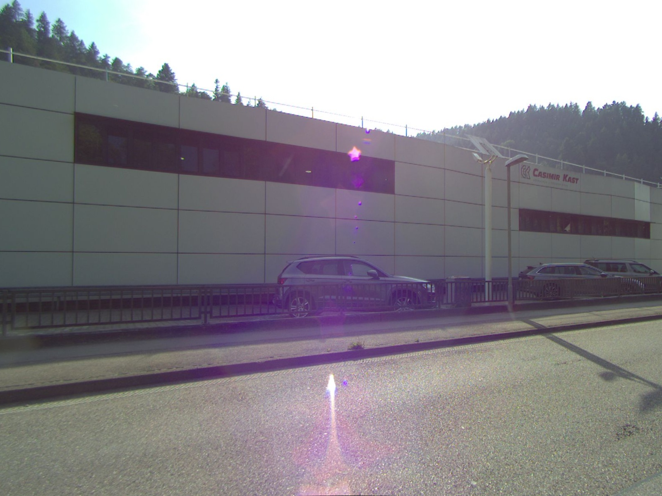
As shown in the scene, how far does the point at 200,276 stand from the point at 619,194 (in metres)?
28.1

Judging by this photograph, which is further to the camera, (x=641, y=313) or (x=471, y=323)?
(x=641, y=313)

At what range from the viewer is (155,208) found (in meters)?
14.1

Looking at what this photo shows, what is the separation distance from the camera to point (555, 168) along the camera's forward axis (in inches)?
967

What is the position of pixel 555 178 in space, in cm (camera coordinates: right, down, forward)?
(1386, -411, 2451)

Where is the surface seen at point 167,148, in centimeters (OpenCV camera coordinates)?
(-565, -332, 1447)

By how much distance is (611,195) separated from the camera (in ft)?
88.1

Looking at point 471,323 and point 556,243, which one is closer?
point 471,323

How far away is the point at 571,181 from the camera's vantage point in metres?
25.2

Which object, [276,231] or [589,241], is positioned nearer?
[276,231]

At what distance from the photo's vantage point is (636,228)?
2933cm

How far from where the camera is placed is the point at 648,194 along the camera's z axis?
2993 centimetres

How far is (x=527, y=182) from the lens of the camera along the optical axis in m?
23.2

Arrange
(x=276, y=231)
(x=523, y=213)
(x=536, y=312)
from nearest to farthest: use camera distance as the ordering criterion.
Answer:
(x=536, y=312), (x=276, y=231), (x=523, y=213)

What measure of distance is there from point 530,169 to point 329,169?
13403 mm

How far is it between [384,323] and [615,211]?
27.1 m

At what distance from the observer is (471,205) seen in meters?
21.0

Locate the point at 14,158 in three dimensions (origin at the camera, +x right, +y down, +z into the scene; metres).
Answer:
(-9.22, -2.52, 12.41)

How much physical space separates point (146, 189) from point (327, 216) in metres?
6.67

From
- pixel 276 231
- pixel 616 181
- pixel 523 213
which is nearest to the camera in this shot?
pixel 276 231

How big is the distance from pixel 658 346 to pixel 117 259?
14248 millimetres

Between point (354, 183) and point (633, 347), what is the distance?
1299 cm

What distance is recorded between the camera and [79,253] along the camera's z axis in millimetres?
13110
